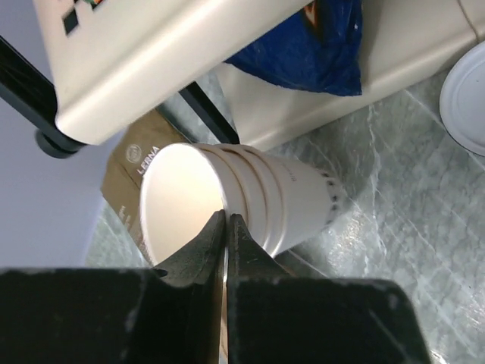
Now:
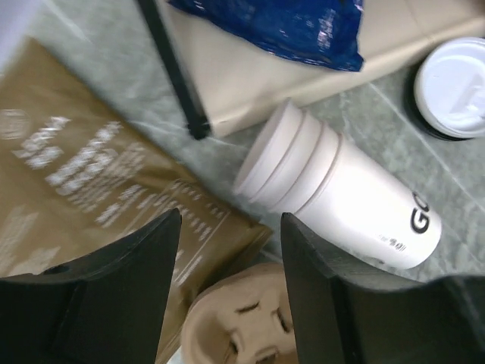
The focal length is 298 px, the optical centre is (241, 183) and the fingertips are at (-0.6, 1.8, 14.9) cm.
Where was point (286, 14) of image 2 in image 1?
[280, 57]
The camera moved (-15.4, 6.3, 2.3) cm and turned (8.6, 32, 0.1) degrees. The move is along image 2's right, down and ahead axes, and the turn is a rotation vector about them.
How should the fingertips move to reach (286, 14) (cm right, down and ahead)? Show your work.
Same point in image 1: (280, 57)
Lens distortion: small
With the camera's turn undone = (280, 57) rotated by (-8.6, -32, -0.1) degrees = (107, 100)
Shift in x = 107 - 286 = -179 px
Pixels from centre = 107 - 241 = -134 px
Depth = (focal length * move right - pixels from centre * move ahead) / shift = (298 * (-15.4) - (-134) * 2.3) / (-179) = (-4589.2 - (-308.2)) / (-179) = -4281 / (-179) = 23.9 cm
Right of the camera ~ 3.6 cm
Down from the camera ~ -13.8 cm
Offset = (right, down, depth) - fingertips = (3.6, -13.8, 23.9) - (-0.6, 1.8, 14.9) = (4.2, -15.6, 9.0) cm
Is that point where the fingertips would close? no
